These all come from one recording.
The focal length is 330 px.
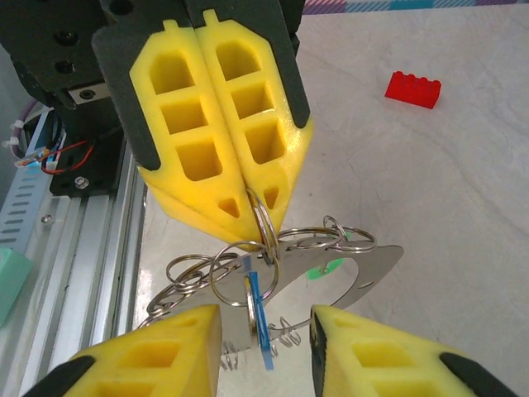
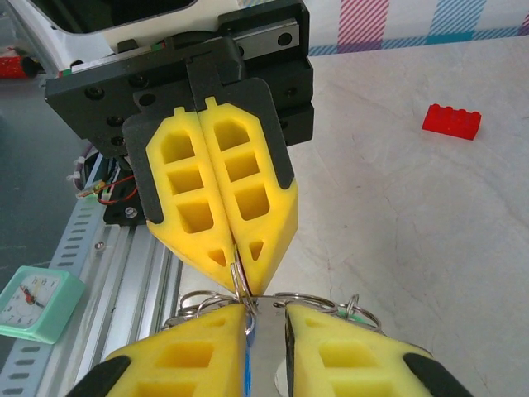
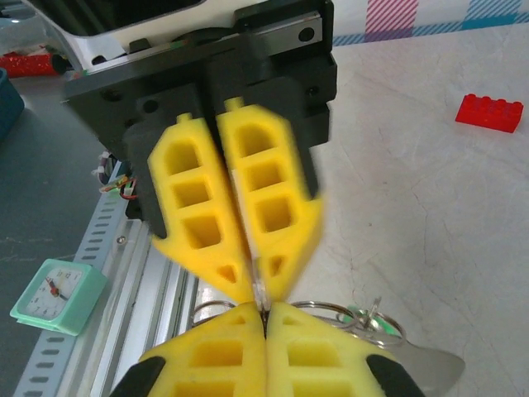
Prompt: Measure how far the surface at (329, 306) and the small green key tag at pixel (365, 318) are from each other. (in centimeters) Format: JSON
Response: {"result_cm": 3.1}

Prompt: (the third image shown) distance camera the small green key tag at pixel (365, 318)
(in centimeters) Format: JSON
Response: {"result_cm": 27.6}

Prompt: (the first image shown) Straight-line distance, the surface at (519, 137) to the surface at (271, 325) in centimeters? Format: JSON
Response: {"result_cm": 38.0}

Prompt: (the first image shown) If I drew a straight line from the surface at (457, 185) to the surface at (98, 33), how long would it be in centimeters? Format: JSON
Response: {"result_cm": 37.6}

